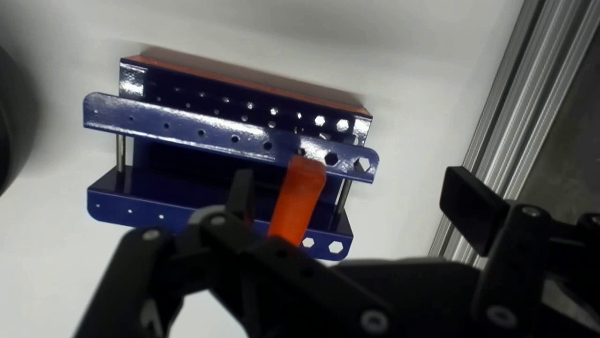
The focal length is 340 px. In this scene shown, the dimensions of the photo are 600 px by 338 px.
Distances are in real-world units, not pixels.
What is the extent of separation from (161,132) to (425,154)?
243mm

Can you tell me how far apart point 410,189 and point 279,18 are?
0.681 ft

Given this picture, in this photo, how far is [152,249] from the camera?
0.096m

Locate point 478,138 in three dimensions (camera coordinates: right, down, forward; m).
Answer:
(0.172, -0.031, 0.334)

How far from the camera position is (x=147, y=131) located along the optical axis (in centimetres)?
24.8

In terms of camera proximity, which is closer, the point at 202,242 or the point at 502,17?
the point at 202,242

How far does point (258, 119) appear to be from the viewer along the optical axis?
0.266 m

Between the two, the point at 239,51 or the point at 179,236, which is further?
the point at 239,51

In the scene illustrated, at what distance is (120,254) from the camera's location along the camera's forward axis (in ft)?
0.308

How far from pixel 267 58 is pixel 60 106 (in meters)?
0.189

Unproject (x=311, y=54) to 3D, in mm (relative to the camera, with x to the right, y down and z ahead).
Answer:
(8, -102, 304)

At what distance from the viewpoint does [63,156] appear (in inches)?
12.69

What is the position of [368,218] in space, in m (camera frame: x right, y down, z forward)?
(0.070, 0.051, 0.363)

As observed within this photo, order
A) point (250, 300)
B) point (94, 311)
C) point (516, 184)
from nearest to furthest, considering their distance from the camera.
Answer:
point (94, 311) → point (250, 300) → point (516, 184)

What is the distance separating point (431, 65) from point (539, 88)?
0.095m

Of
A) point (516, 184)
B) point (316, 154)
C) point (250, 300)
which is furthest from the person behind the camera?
point (516, 184)

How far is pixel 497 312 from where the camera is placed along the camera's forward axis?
7.0 cm

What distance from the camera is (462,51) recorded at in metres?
0.308

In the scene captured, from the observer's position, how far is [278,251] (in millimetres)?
90

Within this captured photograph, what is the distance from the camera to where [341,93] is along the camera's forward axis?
318 mm

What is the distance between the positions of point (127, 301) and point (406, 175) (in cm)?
30.8

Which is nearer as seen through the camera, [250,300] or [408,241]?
[250,300]

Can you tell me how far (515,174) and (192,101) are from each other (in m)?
0.297
